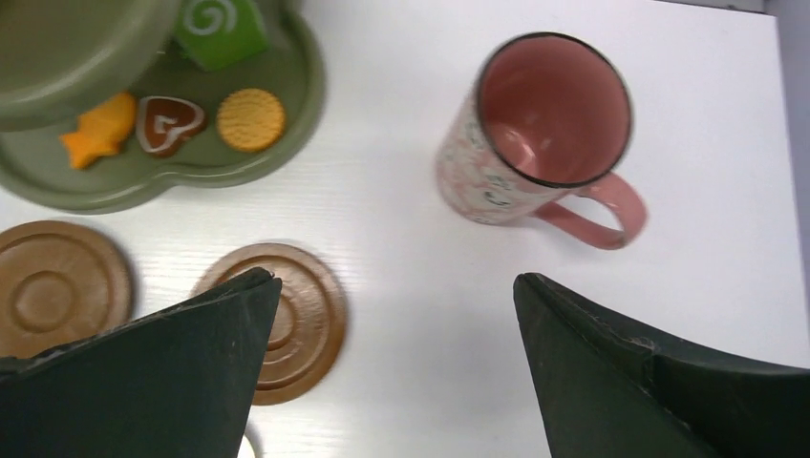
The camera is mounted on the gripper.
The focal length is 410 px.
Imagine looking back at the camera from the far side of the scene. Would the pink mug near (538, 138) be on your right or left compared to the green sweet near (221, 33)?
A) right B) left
B
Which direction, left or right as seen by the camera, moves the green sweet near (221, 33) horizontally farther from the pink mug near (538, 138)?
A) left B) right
A
